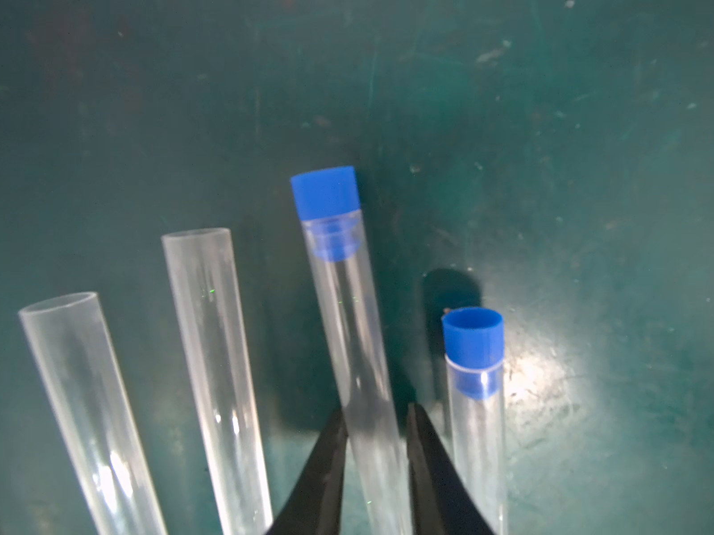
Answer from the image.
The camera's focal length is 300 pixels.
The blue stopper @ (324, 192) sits 0.068 m from the camera.
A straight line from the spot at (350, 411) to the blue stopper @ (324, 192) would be 0.054 m long.
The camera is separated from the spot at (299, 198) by 0.071 m.
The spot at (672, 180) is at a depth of 0.070 m.
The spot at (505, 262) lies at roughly 0.078 m from the camera.
